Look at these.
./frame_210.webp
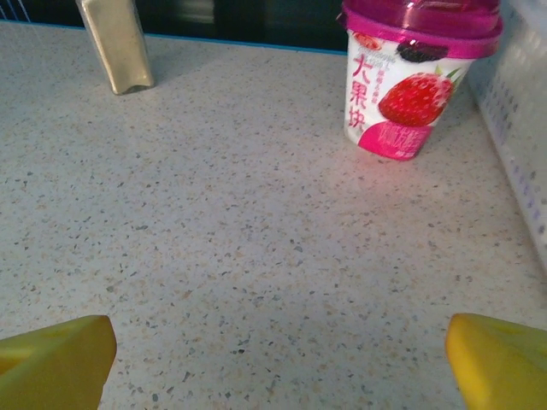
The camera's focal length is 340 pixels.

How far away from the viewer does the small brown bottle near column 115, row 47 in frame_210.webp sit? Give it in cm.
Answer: 28.9 cm
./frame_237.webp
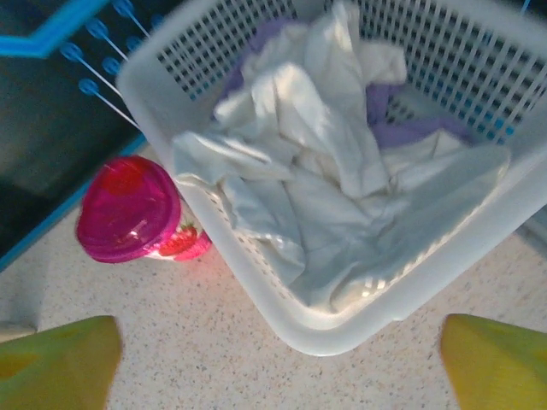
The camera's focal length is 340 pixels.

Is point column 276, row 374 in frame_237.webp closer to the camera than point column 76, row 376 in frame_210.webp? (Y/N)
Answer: N
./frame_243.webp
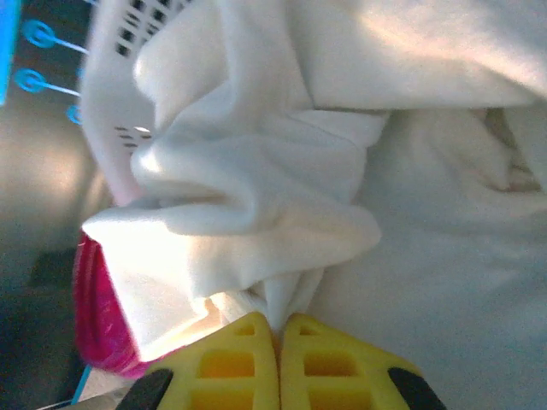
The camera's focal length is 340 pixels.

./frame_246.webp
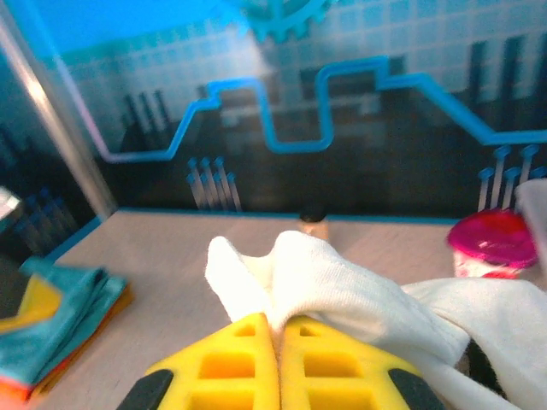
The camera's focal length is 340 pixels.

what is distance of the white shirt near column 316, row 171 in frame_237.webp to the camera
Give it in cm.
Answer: 29.3 cm
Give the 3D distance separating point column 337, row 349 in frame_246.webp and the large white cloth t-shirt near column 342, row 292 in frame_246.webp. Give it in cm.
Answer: 2.2 cm
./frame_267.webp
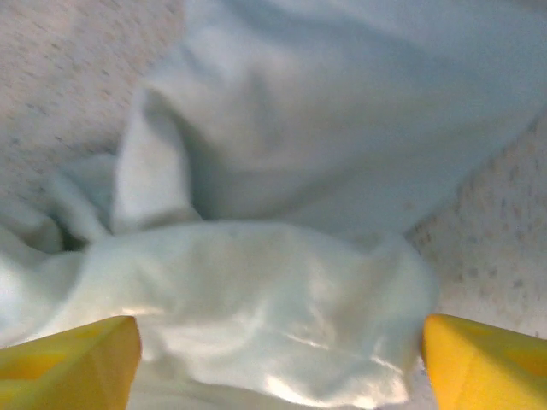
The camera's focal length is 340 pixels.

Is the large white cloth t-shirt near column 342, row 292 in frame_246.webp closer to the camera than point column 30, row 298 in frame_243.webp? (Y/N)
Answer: Y
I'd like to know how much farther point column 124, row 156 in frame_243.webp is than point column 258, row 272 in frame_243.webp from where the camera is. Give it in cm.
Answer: 9.6 cm
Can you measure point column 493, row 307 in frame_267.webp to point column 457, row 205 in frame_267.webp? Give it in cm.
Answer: 4.1 cm
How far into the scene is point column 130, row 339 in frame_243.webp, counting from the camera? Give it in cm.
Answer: 17.7 cm
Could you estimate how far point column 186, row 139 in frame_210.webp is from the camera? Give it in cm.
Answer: 27.6 cm
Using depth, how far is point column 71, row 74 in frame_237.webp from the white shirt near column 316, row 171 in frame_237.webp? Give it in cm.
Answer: 29.6 cm
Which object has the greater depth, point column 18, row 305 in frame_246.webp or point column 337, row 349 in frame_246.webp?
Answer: point column 18, row 305 in frame_246.webp
